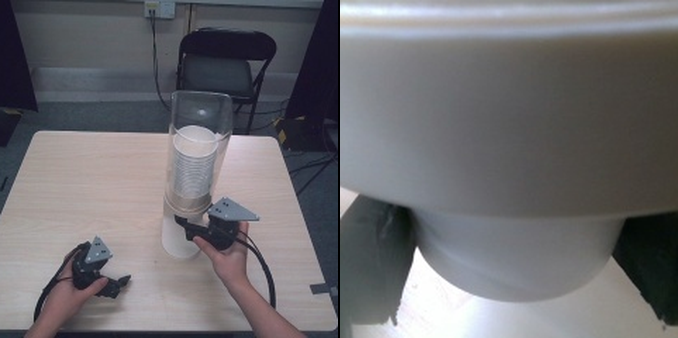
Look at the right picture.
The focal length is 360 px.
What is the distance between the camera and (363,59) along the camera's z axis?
4.2 cm

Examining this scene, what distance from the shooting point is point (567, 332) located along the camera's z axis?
180 mm

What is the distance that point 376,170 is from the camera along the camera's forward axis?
0.151 feet

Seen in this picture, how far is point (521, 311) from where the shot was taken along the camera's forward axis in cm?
19.6

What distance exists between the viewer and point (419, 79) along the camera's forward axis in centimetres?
4.2

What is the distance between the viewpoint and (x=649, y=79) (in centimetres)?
4.3

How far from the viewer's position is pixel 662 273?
0.077 meters

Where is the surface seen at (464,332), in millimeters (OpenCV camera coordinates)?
(-24, 87, 186)

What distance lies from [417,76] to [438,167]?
0.011m

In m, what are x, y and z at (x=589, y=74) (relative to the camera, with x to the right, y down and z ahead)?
(0.009, -0.011, 0.042)

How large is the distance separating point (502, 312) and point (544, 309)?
0.97 inches

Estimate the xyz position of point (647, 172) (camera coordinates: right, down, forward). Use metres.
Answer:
(0.017, 0.000, 0.045)

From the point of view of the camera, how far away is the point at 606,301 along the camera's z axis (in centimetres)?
15.6

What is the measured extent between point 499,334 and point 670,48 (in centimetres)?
17.6

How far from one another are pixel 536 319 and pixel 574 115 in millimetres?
175

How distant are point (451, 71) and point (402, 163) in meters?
0.015

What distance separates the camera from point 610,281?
14.9 centimetres
